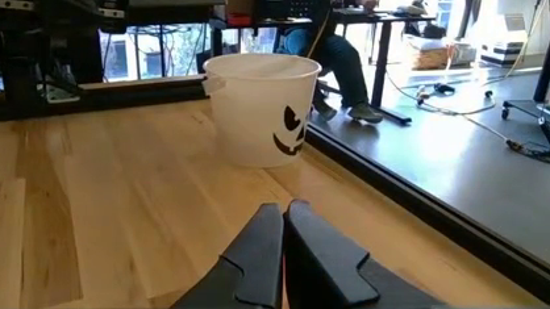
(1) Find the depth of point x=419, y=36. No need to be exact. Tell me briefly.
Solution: About 4.4 meters from the camera.
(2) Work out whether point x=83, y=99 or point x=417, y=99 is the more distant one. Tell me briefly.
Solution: Point x=417, y=99.
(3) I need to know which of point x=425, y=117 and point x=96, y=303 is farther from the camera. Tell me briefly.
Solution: I think point x=425, y=117.
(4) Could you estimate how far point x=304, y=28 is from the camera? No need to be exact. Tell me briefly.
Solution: Somewhere near 2.8 meters.
